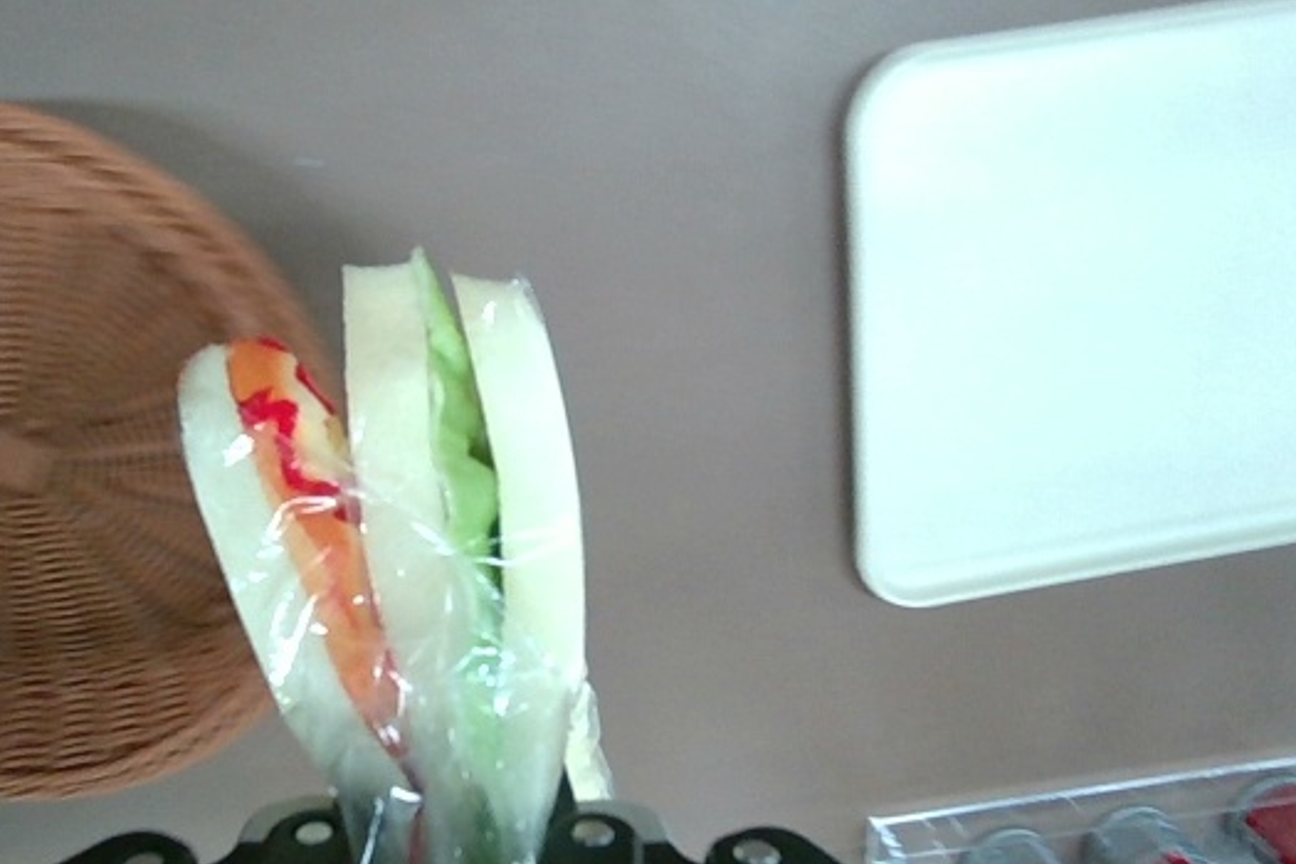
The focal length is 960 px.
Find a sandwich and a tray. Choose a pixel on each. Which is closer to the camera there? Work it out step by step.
Sandwich: pixel (403, 556), depth ≈ 12.4 cm
Tray: pixel (1089, 312), depth ≈ 44.6 cm
Comparison: 12.4 < 44.6
Closer: sandwich
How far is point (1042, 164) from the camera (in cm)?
42.0
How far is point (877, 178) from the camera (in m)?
0.413
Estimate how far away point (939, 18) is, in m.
0.397
